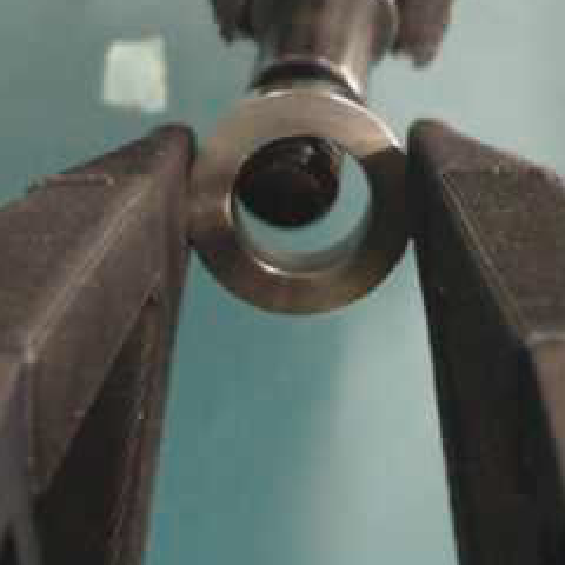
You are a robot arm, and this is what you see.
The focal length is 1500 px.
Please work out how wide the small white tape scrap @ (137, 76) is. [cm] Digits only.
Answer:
1.2
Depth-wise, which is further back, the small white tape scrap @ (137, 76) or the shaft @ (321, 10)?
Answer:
small white tape scrap
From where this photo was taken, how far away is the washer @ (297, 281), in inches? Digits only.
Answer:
6.3
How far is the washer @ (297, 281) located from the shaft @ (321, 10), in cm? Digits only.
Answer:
2.9
